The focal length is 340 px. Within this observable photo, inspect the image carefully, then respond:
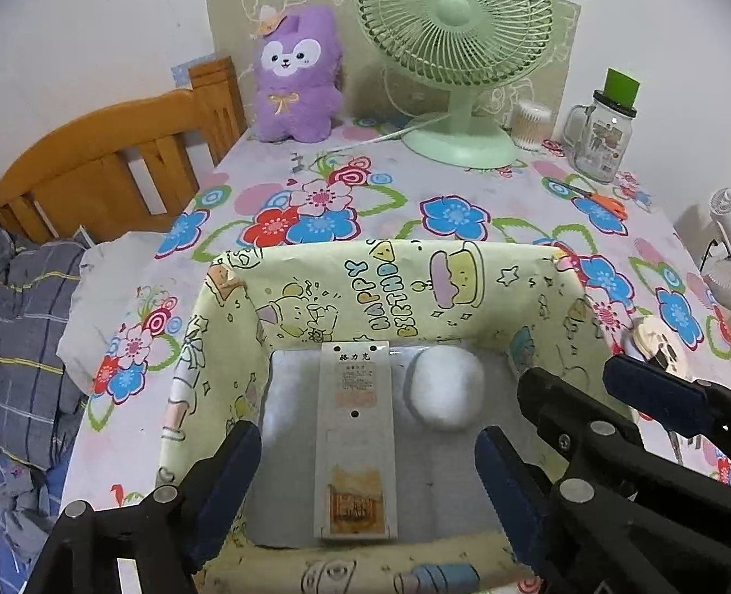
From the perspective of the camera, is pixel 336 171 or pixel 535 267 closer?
pixel 535 267

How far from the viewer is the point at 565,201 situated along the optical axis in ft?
1.25

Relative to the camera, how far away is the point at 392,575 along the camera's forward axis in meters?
0.08

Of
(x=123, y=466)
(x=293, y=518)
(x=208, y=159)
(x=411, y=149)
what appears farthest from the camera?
(x=208, y=159)

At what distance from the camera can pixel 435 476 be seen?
0.589ft

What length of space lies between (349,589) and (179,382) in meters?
0.10

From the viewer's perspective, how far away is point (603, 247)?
0.33 metres

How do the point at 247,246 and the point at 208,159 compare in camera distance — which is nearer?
the point at 247,246

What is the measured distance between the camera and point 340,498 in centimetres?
15.2

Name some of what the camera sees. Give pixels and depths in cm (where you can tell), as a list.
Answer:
- purple plush (298, 76): 40.3 cm
- green desk fan (454, 48): 27.7 cm
- glass mug jar (604, 137)
- yellow cartoon-print box (390, 287): 18.8 cm
- white remote control (357, 437): 17.5 cm

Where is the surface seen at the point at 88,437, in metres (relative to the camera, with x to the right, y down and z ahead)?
(-0.227, 0.106, 0.192)

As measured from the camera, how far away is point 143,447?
19.3 centimetres

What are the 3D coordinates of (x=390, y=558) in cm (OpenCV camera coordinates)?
(0.8, 8.6, 8.9)

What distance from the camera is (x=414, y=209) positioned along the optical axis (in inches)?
13.94

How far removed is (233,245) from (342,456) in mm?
242

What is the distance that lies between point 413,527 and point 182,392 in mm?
142

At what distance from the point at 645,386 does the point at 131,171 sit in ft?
2.86

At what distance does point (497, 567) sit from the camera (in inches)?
3.07
